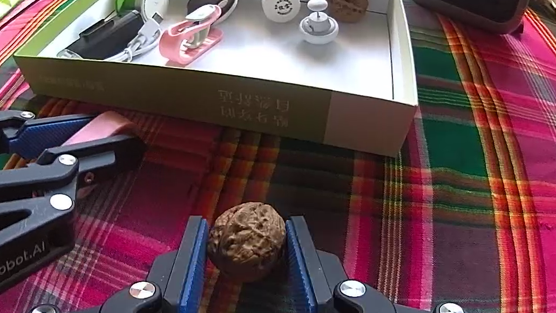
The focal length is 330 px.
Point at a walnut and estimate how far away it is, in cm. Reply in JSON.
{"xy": [246, 248], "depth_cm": 10.5}
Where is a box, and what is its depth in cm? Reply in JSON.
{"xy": [272, 105], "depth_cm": 14.5}
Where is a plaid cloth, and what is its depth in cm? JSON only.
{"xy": [515, 186], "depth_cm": 13.0}
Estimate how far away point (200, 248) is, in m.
0.100
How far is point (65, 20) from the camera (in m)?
0.217
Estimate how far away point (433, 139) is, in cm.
15.5
